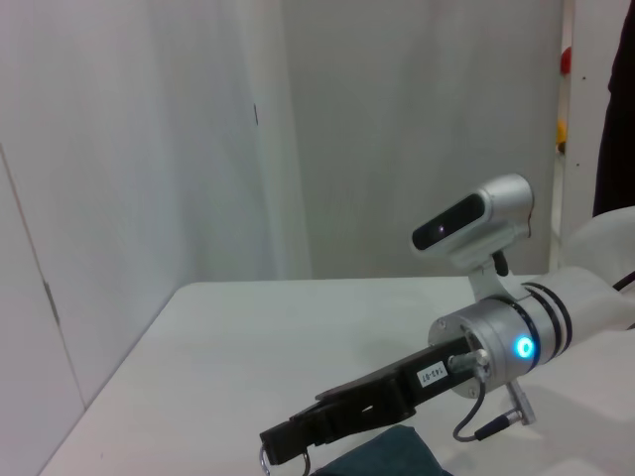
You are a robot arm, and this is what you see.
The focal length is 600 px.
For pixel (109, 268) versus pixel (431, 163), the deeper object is pixel (431, 163).
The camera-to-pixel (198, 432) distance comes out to 0.558 m.
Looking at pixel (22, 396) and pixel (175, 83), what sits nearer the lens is pixel (22, 396).
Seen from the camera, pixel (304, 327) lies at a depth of 0.703 m.
